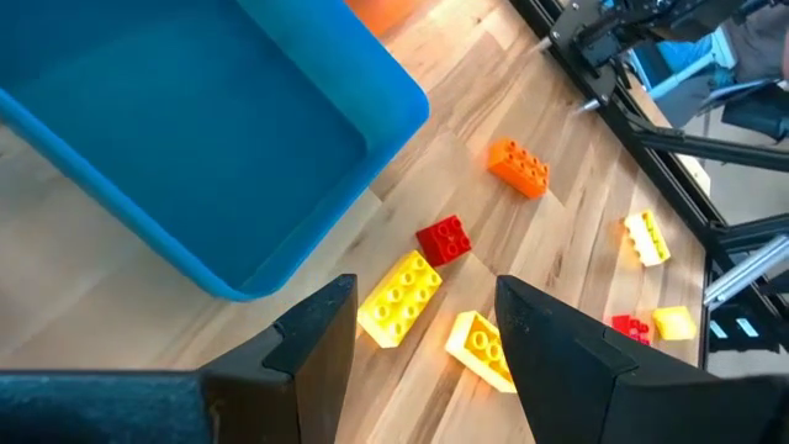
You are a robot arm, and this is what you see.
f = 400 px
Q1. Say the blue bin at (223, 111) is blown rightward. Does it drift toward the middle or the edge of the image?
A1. the middle

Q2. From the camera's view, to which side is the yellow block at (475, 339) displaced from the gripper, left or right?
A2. right

